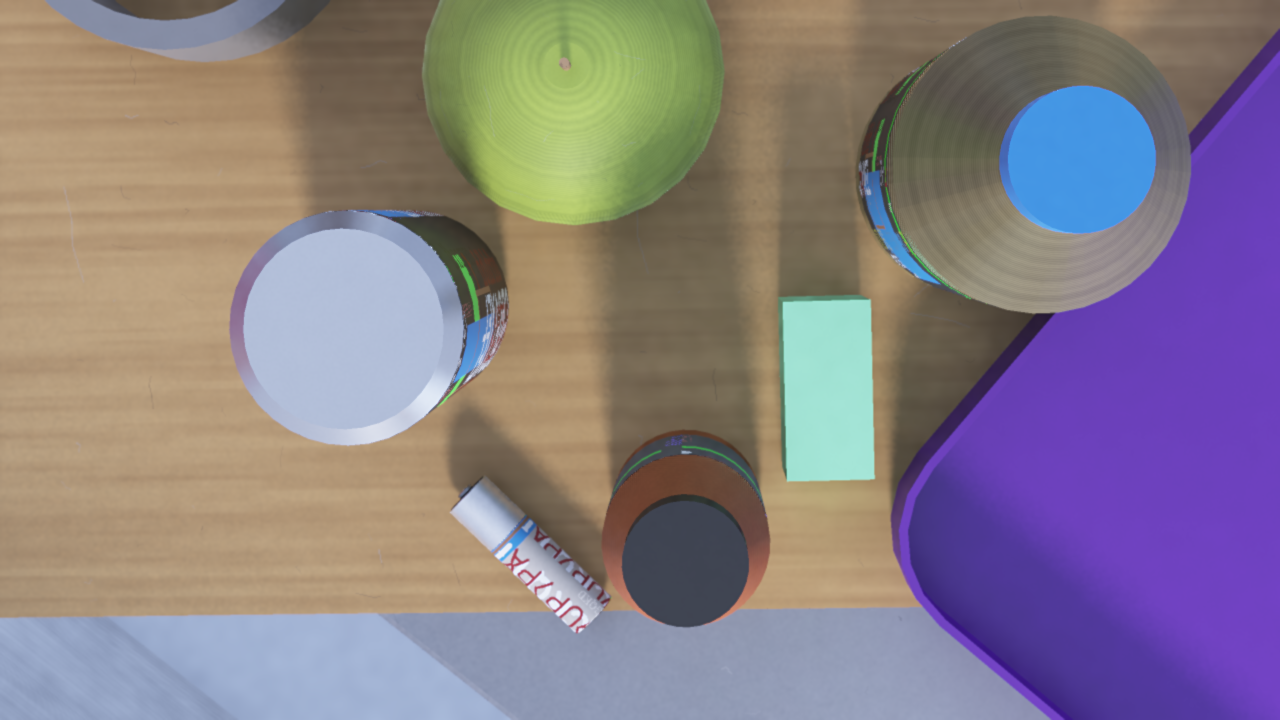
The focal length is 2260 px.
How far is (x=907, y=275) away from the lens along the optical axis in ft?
2.084

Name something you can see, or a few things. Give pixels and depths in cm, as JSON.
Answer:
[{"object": "battery", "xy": [530, 554], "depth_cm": 62.8}, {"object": "block", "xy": [826, 387], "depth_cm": 60.2}]

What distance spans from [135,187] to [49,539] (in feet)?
0.340

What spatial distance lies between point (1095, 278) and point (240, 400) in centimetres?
25.7

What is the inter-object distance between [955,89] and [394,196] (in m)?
0.195

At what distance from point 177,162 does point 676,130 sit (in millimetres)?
154

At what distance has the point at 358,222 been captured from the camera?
1.657 feet

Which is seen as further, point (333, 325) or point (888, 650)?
point (888, 650)

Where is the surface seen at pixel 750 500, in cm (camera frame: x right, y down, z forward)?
(2.7, 3.5, 55.9)

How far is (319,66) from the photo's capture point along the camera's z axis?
0.635 m

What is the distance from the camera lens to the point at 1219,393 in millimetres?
632

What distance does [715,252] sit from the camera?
2.086 ft

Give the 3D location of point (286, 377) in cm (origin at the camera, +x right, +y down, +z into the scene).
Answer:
(-7.9, 0.4, 50.6)

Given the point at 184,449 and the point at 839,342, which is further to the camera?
the point at 184,449

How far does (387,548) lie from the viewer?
644 millimetres

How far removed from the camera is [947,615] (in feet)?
2.077

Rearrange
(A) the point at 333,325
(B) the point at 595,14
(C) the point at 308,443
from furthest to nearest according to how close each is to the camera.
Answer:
(C) the point at 308,443 > (B) the point at 595,14 > (A) the point at 333,325

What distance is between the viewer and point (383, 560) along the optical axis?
0.644m
